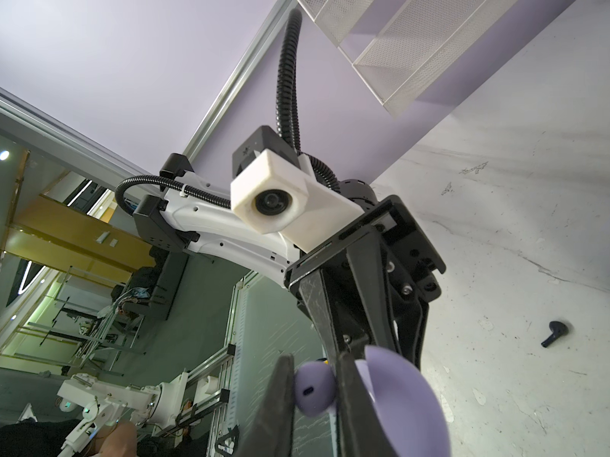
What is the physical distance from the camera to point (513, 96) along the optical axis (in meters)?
0.463

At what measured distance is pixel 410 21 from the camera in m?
0.472

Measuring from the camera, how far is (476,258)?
39.2 centimetres

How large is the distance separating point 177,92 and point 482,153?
25.01 inches

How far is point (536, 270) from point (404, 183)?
0.999 feet

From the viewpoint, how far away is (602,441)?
0.237 m

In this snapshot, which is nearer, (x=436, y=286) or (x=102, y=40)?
(x=436, y=286)

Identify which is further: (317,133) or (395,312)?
(317,133)

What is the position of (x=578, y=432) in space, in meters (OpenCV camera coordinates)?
(0.270, 0.188, 0.250)

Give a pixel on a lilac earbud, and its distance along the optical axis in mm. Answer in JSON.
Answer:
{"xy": [313, 389], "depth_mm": 75}

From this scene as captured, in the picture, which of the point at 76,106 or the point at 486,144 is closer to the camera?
the point at 486,144

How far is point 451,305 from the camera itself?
39.1 cm

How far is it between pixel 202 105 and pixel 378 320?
0.612m

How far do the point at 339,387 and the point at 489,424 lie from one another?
0.353 m

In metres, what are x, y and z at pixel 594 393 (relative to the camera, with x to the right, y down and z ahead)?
(0.289, 0.155, 0.252)

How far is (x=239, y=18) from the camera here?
48.4cm

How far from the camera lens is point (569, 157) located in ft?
1.159

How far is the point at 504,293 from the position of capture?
34.5 cm
